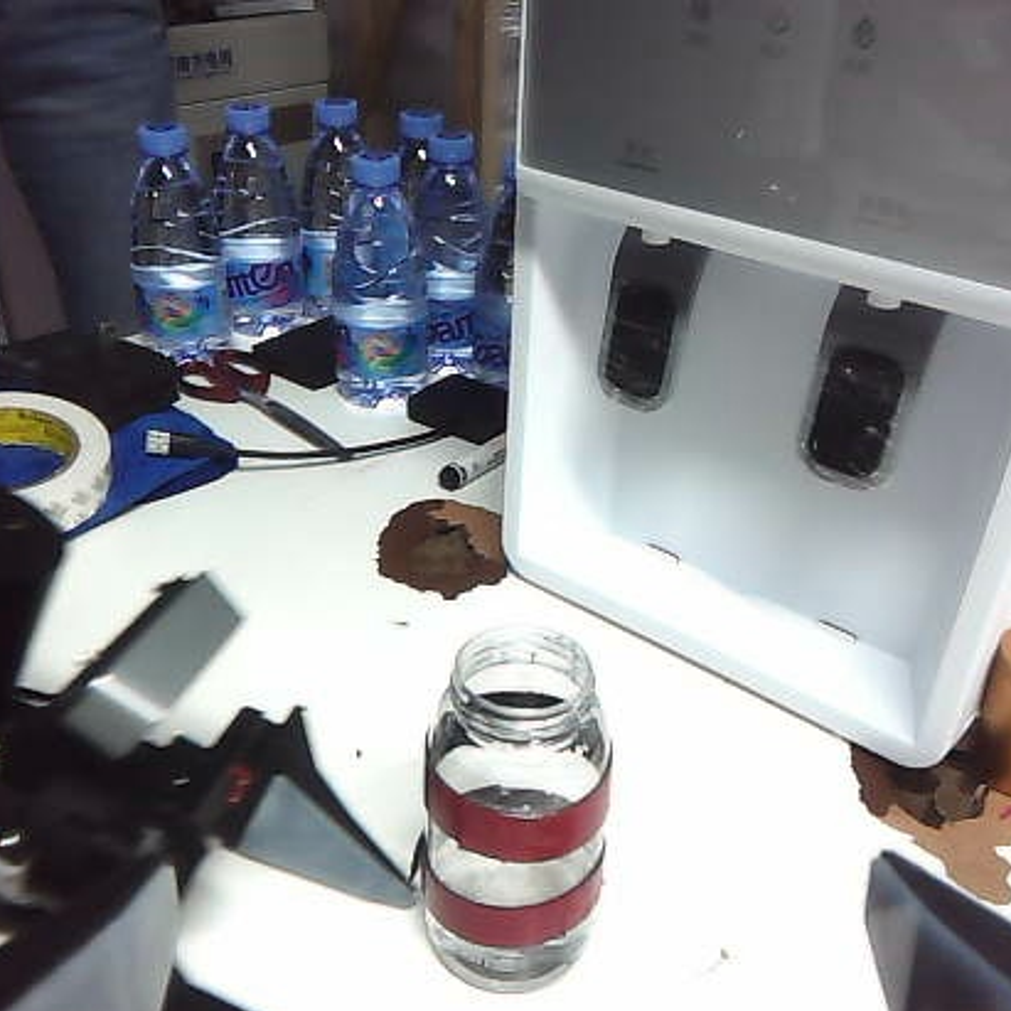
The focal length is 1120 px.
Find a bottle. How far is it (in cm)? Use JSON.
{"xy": [377, 269], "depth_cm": 75.4}
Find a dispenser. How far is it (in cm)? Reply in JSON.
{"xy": [854, 252], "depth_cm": 40.4}
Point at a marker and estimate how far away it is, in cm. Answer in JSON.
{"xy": [461, 473], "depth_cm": 70.8}
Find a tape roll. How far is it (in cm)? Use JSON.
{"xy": [11, 416], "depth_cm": 67.2}
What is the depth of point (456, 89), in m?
2.350
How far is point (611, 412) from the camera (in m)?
0.578
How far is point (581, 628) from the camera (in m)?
0.590
